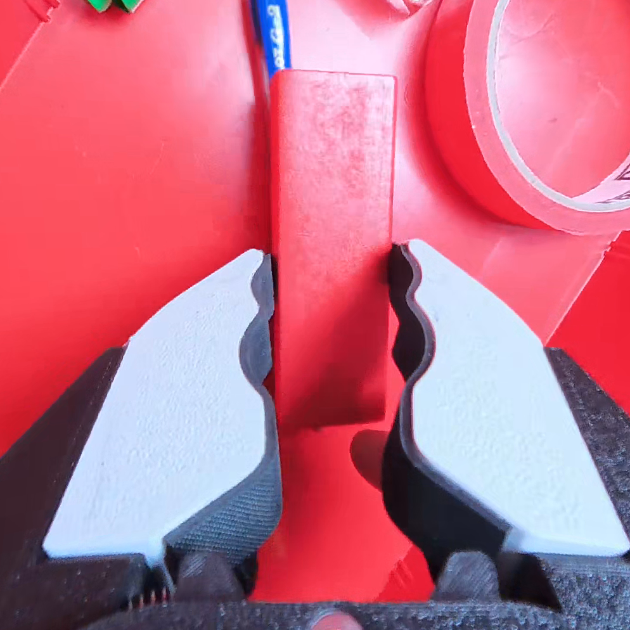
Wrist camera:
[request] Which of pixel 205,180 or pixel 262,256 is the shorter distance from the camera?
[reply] That would be pixel 262,256.
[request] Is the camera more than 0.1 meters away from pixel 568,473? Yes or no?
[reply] no
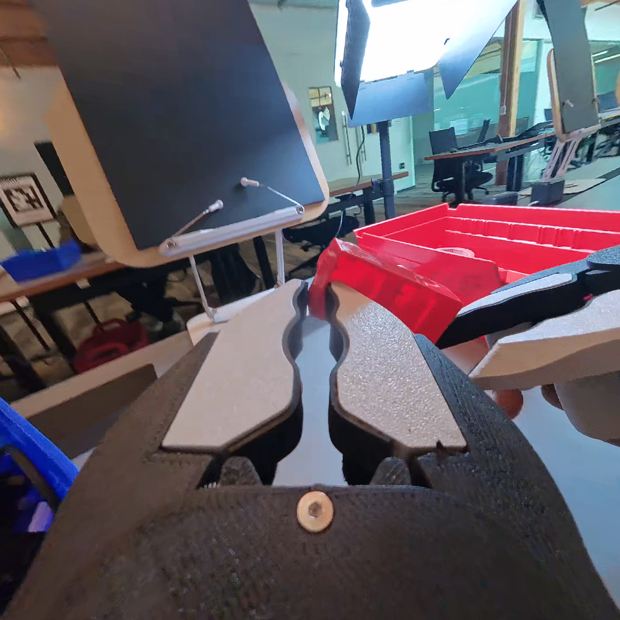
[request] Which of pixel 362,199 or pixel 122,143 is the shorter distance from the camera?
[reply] That would be pixel 122,143.
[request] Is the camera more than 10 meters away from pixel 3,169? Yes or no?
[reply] no
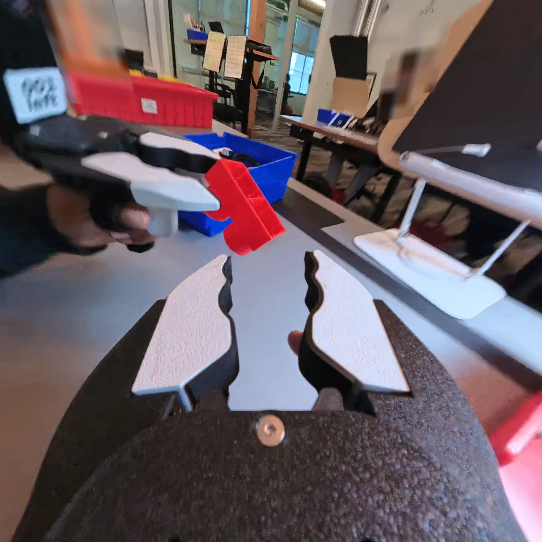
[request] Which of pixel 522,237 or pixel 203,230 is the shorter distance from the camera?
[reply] That would be pixel 203,230.
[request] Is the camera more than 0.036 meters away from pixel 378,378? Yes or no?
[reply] yes
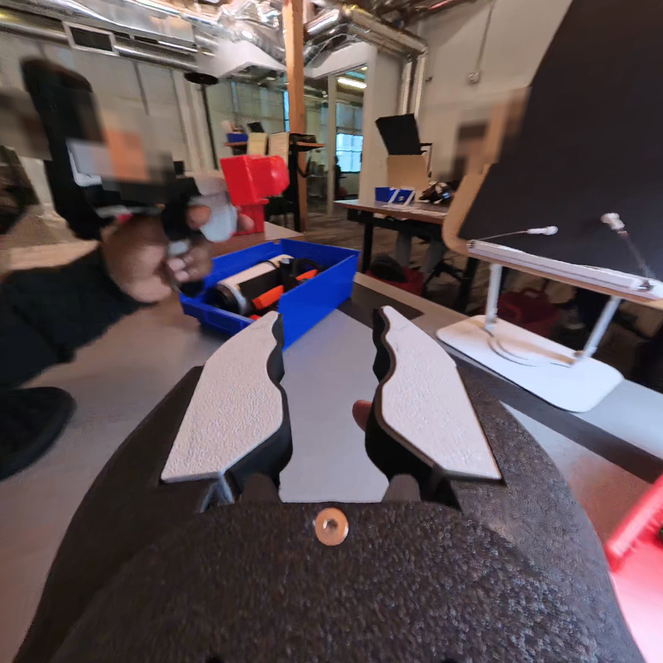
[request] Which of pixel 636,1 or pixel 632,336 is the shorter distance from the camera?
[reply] That would be pixel 636,1.
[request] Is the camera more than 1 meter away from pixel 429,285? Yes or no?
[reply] yes
